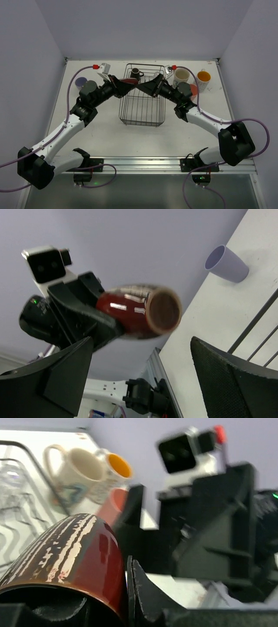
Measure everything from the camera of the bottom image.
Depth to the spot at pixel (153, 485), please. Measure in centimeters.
Estimated at 84.0 cm.

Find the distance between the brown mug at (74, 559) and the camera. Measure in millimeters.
Somewhere near 96 mm.

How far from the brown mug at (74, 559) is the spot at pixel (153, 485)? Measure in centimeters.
About 76.2 cm, straight-line.

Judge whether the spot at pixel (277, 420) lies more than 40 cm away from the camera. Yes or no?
yes

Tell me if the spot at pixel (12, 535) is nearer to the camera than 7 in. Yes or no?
no

